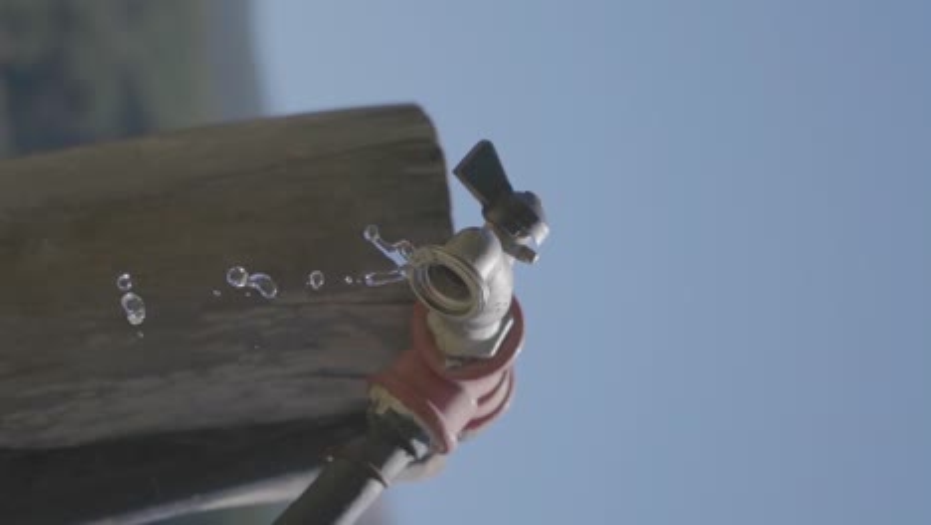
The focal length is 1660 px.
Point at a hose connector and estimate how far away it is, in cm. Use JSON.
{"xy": [466, 291], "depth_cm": 62.8}
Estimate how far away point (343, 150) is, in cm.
71.5
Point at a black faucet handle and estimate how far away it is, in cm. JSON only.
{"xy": [504, 201], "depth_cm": 65.9}
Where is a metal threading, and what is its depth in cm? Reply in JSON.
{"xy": [446, 283], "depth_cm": 63.6}
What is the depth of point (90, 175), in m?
0.708
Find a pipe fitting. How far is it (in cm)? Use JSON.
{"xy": [448, 386], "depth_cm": 65.4}
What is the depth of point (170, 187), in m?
0.702
